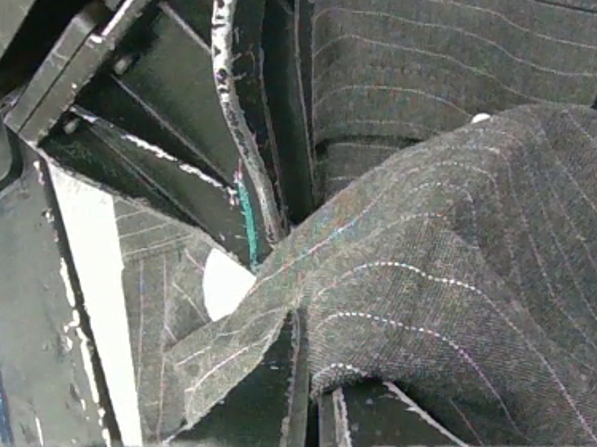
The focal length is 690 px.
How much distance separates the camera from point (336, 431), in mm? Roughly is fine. 82
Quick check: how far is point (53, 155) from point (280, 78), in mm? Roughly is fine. 63
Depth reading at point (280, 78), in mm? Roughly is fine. 172
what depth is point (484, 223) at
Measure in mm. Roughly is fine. 142
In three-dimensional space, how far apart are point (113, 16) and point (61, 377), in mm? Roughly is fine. 251
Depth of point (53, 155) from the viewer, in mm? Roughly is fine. 181
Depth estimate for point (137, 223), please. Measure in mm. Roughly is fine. 340
